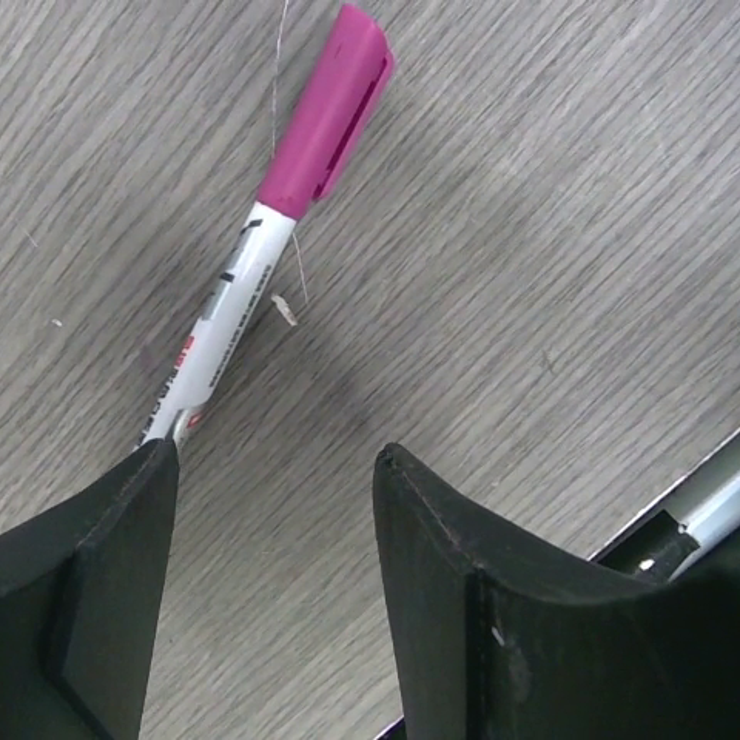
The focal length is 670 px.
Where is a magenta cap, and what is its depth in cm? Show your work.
Pixel: (353, 68)
Endpoints: (299, 101), (361, 130)
Size in the image = sqrt((361 - 299)^2 + (130 - 101)^2) = 68 px
Actual size: about 1.4 cm
Distance from the camera = focal length * actual size / size in the image = 670 * 1.4 / 68 = 13.8 cm
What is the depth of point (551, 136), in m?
0.143
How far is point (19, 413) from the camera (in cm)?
16.6
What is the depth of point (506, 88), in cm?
14.1
